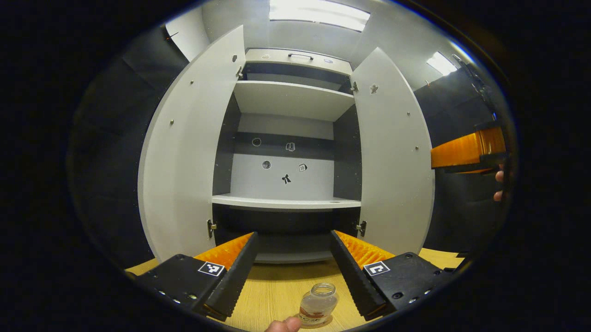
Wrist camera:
How far off is the surface at (288, 198) from whoever took this picture, in cm? Roughly is fine. Tell me briefly.
Answer:
It's 67cm away.
Distance between the surface at (288, 198) and the surface at (352, 93) please
Answer in cm. Roughly is fine. Tell me briefly.
Answer:
approx 59cm
What's the length of the vector from the surface at (303, 85) to the surface at (412, 117), in cm? Roughly is fine. Tell me briefly.
Answer:
Looks like 38cm.
Camera-to-surface at (303, 85) range, in cm? Roughly is fine. Tell me briefly.
Answer:
I'd estimate 46cm.
I'm trying to tell which is farther from the camera, the surface at (200, 244) or the surface at (286, 250). Tell me briefly.
Answer:
It's the surface at (286, 250).
How far away from the viewer does the surface at (352, 93) sit, in cm? Roughly is fine. Tell me briefly.
Answer:
51cm, roughly.
In three-dimensional space, how far apart are the surface at (286, 250) and the surface at (200, 244), in cm? Roughly is fine. Tell me briefly.
Answer:
~31cm
